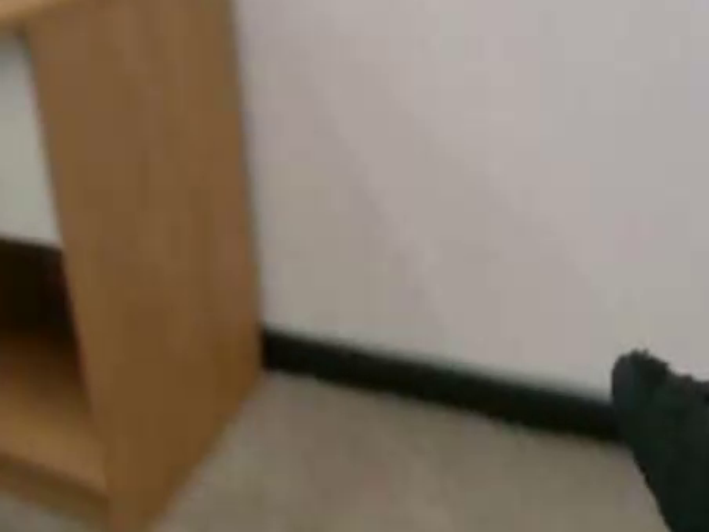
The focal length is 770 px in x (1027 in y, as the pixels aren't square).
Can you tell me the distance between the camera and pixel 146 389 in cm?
81.2

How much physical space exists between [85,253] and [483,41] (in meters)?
0.434

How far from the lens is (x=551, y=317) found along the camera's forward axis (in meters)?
0.888

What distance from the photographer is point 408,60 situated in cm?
86.4

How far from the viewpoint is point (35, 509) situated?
0.867 m

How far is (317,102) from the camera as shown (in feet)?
3.030

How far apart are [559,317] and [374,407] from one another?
0.809ft

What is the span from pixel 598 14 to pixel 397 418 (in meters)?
0.413

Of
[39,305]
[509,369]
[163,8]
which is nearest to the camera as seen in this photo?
[163,8]

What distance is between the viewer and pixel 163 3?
2.637 ft

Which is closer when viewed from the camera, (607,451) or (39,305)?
(607,451)

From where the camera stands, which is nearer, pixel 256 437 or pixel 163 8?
pixel 163 8

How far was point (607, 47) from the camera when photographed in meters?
0.786

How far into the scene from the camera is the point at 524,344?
91.1cm

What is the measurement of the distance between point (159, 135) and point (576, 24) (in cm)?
42.2

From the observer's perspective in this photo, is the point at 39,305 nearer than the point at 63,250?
No

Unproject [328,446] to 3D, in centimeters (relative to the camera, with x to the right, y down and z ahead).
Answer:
(-3.4, 16.8, 93.7)

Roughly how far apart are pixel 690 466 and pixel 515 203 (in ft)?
2.522

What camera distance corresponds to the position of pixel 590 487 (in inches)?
33.72

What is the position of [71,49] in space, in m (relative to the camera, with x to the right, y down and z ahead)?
(-0.260, -0.149, 0.686)

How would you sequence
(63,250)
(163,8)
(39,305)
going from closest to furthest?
(63,250) → (163,8) → (39,305)

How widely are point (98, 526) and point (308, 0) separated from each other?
510mm

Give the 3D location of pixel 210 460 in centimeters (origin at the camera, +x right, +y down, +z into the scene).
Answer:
(-18.0, 18.2, 92.6)
